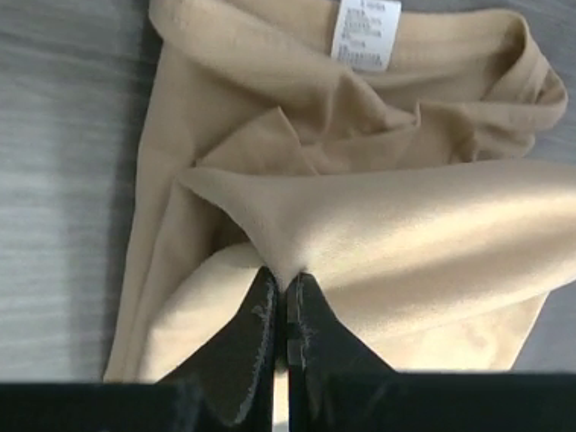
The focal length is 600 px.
The white neck label at (367, 32) sits 24.1 cm from the camera.
From the look of it, point (44, 172) is 20.5 cm from the camera.
Between point (566, 47) and point (283, 184), the greater distance from the camera belongs to point (566, 47).
The distance from the camera to the tan cloth at (420, 238) is 17.7 cm.
